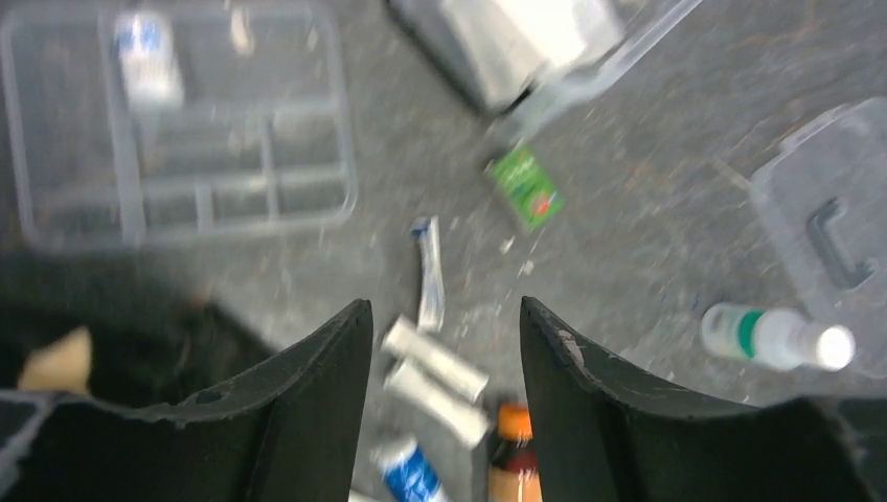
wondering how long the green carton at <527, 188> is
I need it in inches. 2.3 in
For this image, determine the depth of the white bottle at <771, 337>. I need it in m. 0.326 m
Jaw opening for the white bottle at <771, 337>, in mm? 46 mm
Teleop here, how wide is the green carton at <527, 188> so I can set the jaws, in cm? 3.8 cm
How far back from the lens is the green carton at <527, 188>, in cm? 34.6 cm
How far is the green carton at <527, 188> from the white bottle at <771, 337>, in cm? 20.8 cm
